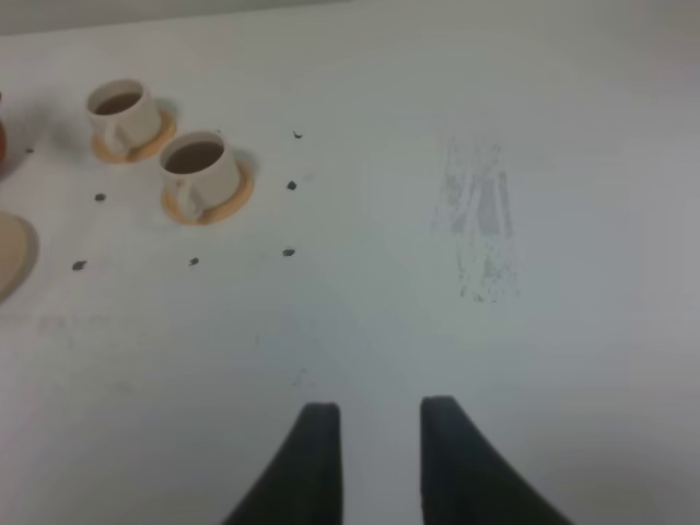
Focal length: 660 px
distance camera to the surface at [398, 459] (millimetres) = 377
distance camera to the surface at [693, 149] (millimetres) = 507
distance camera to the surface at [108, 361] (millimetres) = 445
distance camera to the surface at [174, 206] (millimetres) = 528
